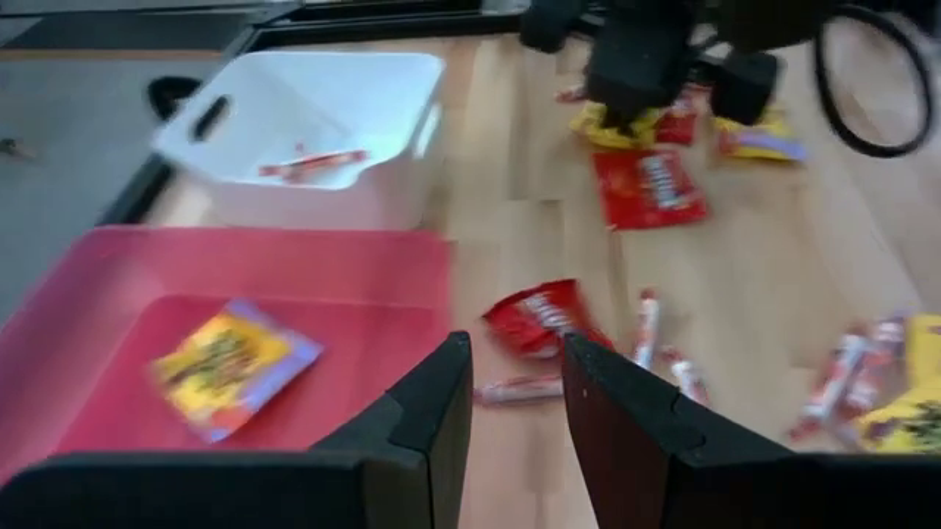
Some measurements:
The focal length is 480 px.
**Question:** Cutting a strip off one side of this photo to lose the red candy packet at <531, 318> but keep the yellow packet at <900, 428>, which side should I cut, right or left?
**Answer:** left

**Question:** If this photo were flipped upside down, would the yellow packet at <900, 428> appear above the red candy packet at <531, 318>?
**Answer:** yes

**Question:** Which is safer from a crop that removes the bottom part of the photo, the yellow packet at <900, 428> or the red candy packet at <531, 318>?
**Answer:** the red candy packet

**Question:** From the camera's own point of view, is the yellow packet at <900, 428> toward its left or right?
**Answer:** right

